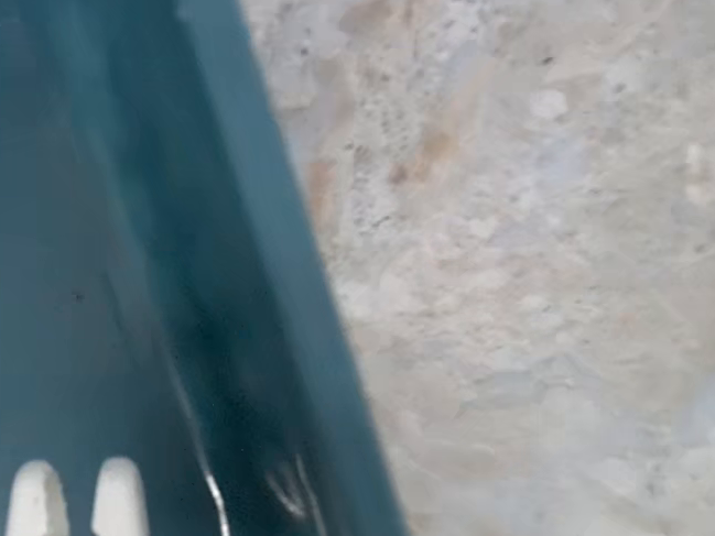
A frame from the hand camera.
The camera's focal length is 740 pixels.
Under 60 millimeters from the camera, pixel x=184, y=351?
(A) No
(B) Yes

(A) No

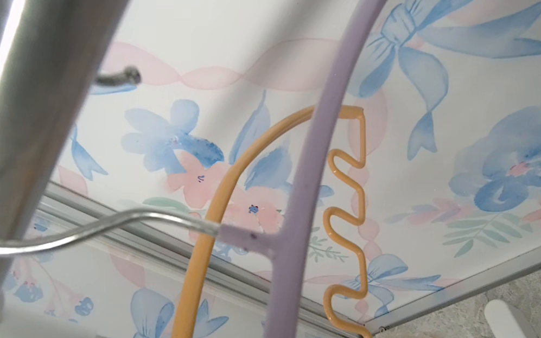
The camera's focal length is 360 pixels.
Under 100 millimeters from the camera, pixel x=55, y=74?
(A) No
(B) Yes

(B) Yes

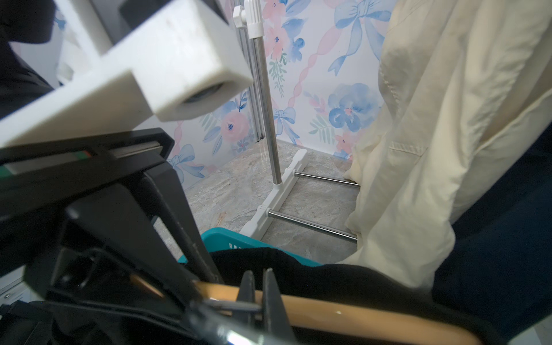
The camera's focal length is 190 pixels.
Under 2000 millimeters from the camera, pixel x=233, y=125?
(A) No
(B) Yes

(B) Yes

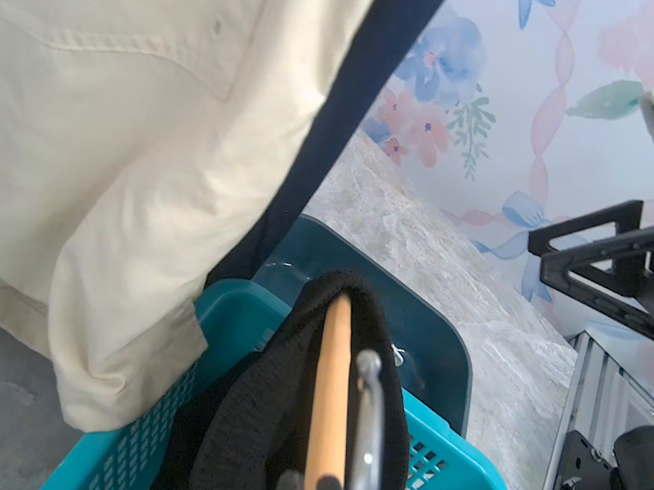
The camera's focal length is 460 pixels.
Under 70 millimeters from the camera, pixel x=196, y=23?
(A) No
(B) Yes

(A) No

